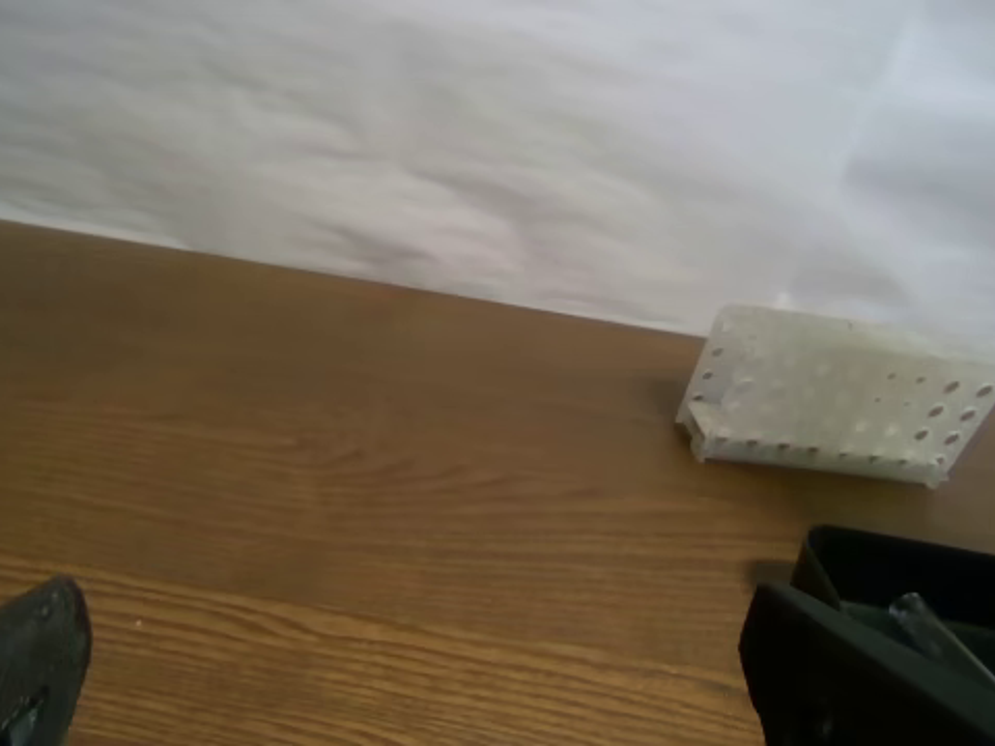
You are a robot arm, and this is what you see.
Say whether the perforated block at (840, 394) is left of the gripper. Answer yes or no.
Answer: No
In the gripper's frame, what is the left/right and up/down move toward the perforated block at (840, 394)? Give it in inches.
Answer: Move the gripper 10.4 in to the right and 5.3 in down.
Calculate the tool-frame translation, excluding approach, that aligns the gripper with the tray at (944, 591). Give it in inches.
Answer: Aligning the claw with the tray at (944, 591) in the gripper's own frame takes 10.2 in to the right and 6.9 in down.
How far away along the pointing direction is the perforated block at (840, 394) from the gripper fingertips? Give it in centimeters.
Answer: Looks like 33.6 cm.
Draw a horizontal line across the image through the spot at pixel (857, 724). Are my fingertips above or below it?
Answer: In the image, the fingertips are above the spot at pixel (857, 724).
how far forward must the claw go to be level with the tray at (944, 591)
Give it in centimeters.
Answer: The tray at (944, 591): 19.9 cm.
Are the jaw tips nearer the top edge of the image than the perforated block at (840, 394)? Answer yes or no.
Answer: No.
